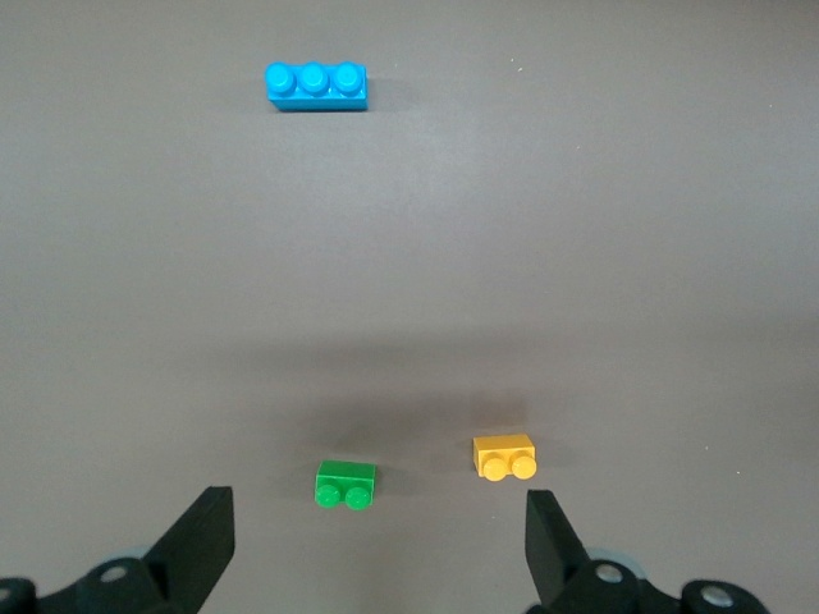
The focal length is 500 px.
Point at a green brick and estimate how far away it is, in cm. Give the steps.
Position in the image: (342, 480)
Edges: (316, 482), (374, 488)
Apparent size = √((374 - 316)² + (488 - 482)²) = 58 px
Actual size ≈ 6.2 cm
Depth = focal length × actual size / apparent size = 500 × 6.2 / 58 = 53.4 cm
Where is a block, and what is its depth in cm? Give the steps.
Position in the image: (314, 86)
Edges: (266, 86), (366, 86)
Apparent size = 366 - 266 = 100 px
Actual size ≈ 9.3 cm
Depth = focal length × actual size / apparent size = 500 × 9.3 / 100 = 46.5 cm
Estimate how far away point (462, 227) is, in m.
0.54
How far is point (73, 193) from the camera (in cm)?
51.4
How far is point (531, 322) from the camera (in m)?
0.56
